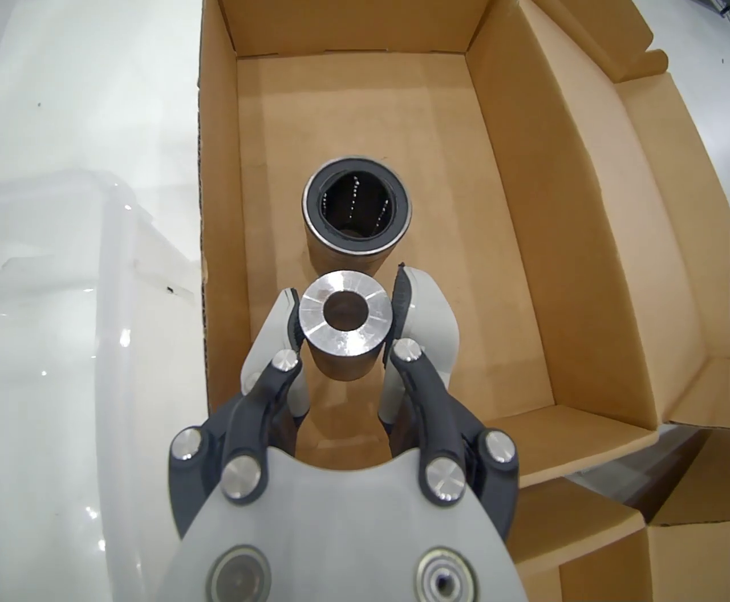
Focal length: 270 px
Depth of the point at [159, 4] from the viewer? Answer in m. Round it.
0.23 metres
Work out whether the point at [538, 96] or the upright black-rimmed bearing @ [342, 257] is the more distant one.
The point at [538, 96]
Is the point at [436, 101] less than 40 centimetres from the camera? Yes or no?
Yes
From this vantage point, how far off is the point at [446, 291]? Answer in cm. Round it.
19 centimetres
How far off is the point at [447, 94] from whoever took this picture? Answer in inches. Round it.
9 inches
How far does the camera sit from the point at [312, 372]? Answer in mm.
174 millimetres
